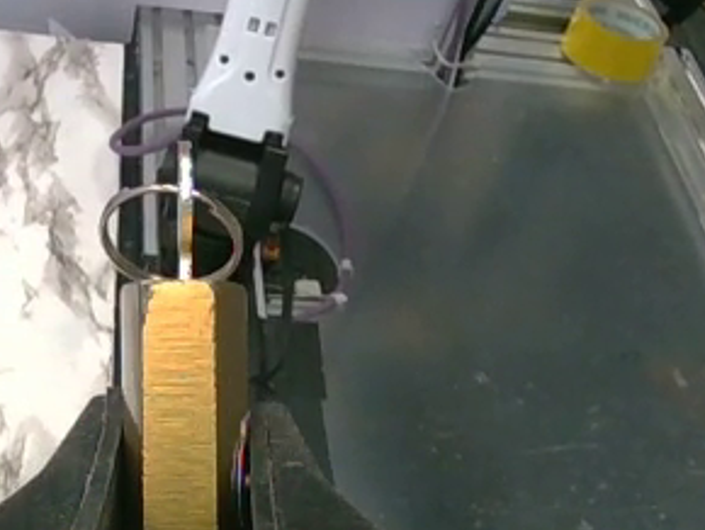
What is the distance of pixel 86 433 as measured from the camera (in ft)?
0.404

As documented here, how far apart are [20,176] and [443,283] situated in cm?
34.1

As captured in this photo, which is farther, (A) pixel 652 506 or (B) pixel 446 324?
(B) pixel 446 324

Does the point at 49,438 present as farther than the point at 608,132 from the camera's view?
No

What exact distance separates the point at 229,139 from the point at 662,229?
46.4 cm

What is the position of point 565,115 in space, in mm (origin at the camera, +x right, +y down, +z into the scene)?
(203, -144, 959)

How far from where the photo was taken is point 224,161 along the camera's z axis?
58.3 centimetres

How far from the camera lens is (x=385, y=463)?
64.3 centimetres

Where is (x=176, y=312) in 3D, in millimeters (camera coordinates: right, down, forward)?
(-20, 5, 105)

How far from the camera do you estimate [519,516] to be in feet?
2.122

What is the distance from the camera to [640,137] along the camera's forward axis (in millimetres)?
967

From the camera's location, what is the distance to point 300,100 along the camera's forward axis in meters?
0.865

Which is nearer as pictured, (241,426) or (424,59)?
(241,426)

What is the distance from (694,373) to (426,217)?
243 millimetres

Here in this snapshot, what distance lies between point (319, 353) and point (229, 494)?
0.580 m

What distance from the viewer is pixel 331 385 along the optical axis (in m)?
0.671

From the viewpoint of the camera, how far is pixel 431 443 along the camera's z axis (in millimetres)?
665

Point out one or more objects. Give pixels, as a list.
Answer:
- thin wire ring (173, 229)
